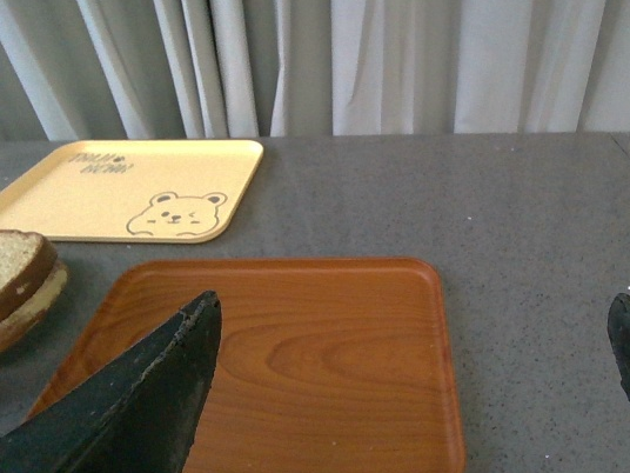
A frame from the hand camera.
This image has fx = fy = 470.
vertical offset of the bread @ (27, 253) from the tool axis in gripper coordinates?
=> Move the gripper 15.5 centimetres down.
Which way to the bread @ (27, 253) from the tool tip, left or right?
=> Going by the photo, left.
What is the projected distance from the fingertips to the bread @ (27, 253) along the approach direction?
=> Something like 22.6 centimetres.
